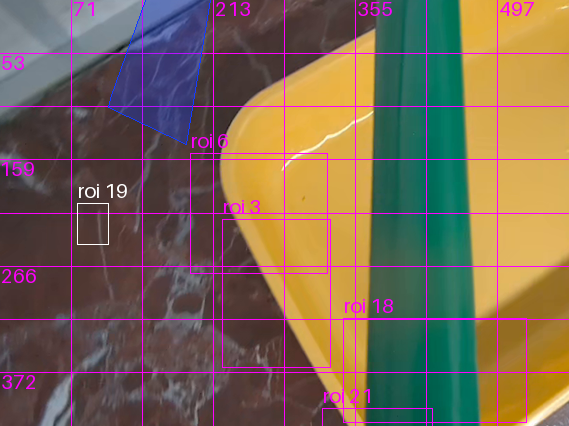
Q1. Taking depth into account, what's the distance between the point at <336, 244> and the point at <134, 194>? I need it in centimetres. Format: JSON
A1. {"value_cm": 14.7}

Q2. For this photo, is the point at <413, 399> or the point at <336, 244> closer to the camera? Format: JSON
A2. {"value": "point at <413, 399>"}

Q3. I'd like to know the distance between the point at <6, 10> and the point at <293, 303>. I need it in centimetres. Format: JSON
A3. {"value_cm": 27.6}

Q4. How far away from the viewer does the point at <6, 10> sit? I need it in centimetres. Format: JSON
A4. {"value_cm": 39.1}

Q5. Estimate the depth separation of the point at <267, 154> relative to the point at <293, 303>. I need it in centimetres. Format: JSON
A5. {"value_cm": 5.4}

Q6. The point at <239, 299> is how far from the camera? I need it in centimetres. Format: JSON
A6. {"value_cm": 36.2}

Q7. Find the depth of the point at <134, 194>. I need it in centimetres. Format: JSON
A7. {"value_cm": 38.6}

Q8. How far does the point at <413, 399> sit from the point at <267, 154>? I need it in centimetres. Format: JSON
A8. {"value_cm": 26.8}

